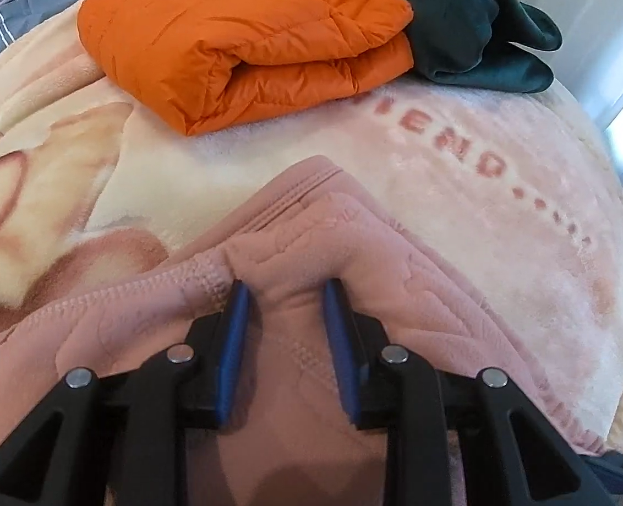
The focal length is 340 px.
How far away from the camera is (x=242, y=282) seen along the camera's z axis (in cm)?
11.7

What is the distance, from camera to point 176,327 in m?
0.116

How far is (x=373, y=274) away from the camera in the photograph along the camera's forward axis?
0.398ft

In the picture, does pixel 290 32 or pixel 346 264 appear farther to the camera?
pixel 290 32

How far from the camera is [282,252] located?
12.5 centimetres

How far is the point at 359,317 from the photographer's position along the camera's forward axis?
0.102 meters

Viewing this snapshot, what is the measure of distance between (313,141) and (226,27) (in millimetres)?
98

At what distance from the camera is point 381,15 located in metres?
0.210

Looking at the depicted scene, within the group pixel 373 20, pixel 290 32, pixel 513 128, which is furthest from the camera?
pixel 513 128

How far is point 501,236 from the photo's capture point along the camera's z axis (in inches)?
8.63

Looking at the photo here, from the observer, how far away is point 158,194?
186 millimetres

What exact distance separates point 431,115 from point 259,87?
0.150 m

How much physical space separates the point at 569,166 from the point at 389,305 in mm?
298

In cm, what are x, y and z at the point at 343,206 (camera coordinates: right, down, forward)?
(1.3, -1.9, 13.6)

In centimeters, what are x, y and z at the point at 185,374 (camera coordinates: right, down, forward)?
(-2.9, 3.0, 7.4)

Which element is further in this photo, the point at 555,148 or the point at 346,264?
the point at 555,148

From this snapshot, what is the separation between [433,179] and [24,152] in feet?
1.043

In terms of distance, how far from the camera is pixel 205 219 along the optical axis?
184mm

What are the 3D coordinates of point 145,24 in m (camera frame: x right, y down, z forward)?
(-0.115, -0.157, 0.174)

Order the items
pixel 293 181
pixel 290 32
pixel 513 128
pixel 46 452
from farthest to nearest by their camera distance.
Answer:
pixel 513 128, pixel 290 32, pixel 293 181, pixel 46 452

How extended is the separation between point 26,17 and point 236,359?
0.686 m

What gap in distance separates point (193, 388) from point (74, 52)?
416 millimetres
